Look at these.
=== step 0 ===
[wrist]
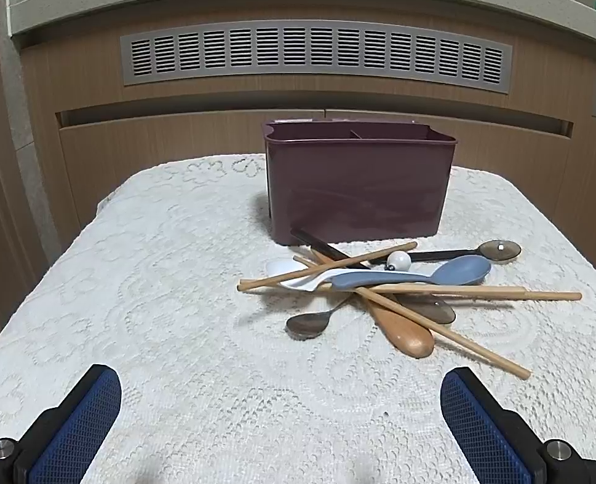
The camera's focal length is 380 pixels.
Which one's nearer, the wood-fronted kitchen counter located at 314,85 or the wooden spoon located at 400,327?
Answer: The wooden spoon.
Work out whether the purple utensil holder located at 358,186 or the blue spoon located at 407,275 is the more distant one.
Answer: The purple utensil holder.
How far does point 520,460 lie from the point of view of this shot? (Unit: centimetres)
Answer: Roughly 6.2 centimetres.
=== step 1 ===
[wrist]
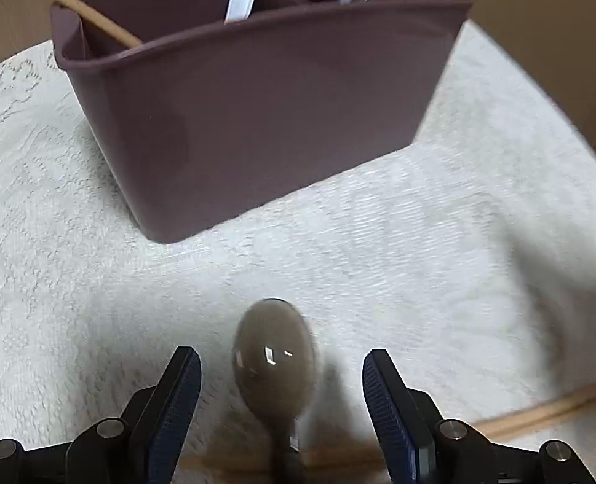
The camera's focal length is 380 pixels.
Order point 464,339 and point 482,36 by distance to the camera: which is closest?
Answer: Point 464,339.
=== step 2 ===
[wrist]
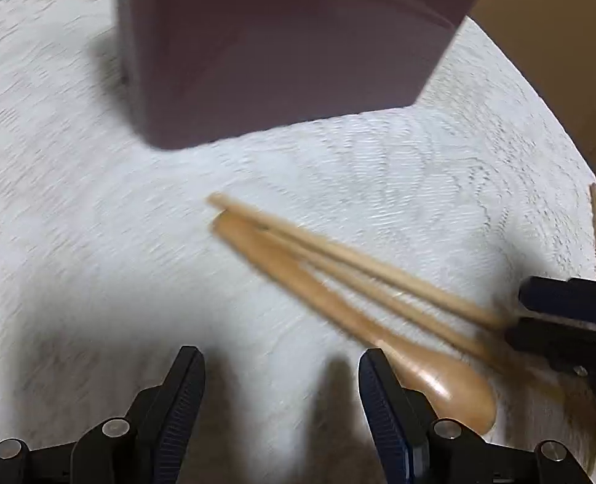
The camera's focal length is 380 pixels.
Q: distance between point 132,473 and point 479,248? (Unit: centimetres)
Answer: Roughly 18.4 centimetres.
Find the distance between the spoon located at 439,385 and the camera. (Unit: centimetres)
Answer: Roughly 13.3 centimetres.
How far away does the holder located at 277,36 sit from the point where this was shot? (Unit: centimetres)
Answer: Roughly 13.9 centimetres.
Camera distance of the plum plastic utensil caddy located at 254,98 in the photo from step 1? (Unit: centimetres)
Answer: Roughly 13.2 centimetres.
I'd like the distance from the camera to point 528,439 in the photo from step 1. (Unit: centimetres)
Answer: Roughly 14.2 centimetres.
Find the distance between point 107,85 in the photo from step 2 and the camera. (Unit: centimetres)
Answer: Roughly 18.3 centimetres.
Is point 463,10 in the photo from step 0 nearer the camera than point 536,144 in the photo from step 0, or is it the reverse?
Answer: Point 463,10 in the photo from step 0.
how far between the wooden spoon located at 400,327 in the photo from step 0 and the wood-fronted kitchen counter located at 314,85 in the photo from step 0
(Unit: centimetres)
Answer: Roughly 38.5 centimetres.
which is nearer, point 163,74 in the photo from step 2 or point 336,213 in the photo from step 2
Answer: Point 163,74 in the photo from step 2.
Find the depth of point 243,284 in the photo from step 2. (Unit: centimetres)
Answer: Roughly 14.6 centimetres.
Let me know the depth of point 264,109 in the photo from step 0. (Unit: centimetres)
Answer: Roughly 54.0 centimetres.
